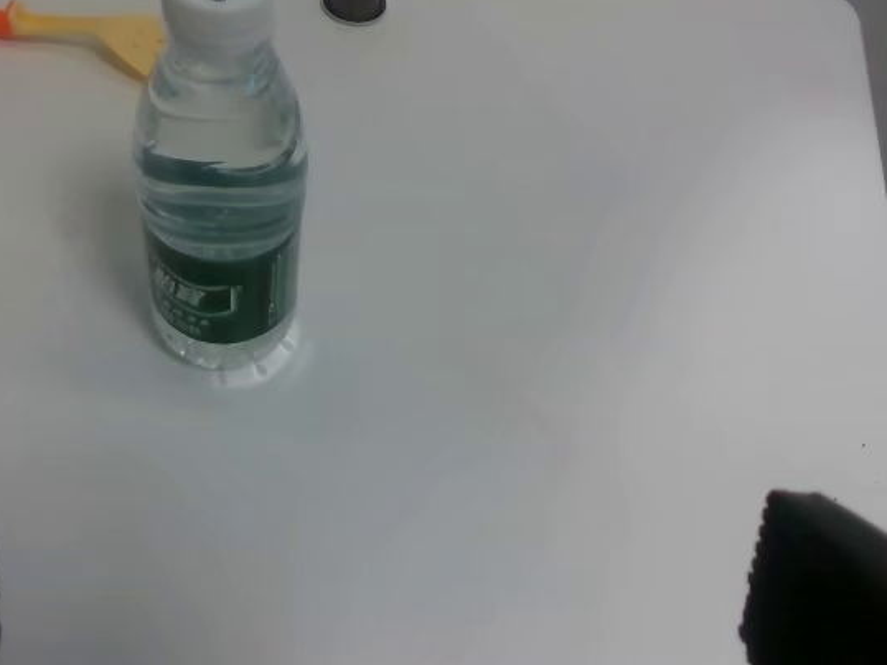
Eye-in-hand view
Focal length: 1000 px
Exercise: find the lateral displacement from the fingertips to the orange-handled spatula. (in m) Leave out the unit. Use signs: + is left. +0.105
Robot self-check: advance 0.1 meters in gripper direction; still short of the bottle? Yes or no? Yes.
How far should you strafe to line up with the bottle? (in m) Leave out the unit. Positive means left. +0.041
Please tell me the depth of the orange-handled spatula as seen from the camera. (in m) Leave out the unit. 0.509
